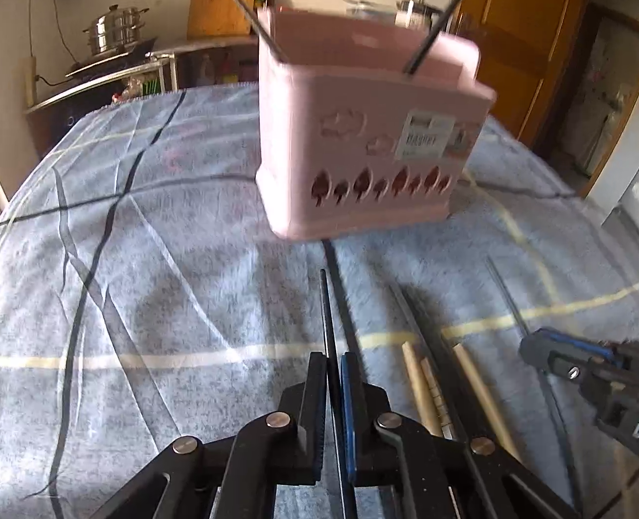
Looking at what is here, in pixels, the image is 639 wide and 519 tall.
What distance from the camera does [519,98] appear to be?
3.955 feet

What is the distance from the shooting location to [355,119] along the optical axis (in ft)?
0.486

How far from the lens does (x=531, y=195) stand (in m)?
0.283

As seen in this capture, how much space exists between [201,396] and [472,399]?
13.5 centimetres

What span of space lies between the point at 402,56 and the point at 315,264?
15.2cm

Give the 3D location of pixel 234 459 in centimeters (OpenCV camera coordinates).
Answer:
(-2.1, 4.7, 5.9)

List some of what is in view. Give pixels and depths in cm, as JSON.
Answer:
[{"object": "pink utensil holder", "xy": [364, 136], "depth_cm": 15.8}, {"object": "black chopstick", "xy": [327, 312], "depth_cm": 15.3}]

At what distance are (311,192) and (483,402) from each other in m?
0.155

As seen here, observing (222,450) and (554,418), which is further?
(554,418)

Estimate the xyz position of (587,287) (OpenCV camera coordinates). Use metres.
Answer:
(0.243, 0.020, 0.191)

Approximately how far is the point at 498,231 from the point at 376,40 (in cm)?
18.8

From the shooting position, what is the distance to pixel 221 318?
151 mm

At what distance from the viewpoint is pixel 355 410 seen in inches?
3.17

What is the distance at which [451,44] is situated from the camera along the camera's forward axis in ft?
0.587

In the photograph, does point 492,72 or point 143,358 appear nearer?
point 143,358

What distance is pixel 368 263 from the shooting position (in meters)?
0.186

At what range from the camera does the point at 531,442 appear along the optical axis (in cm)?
11.0

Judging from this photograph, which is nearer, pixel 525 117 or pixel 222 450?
pixel 222 450
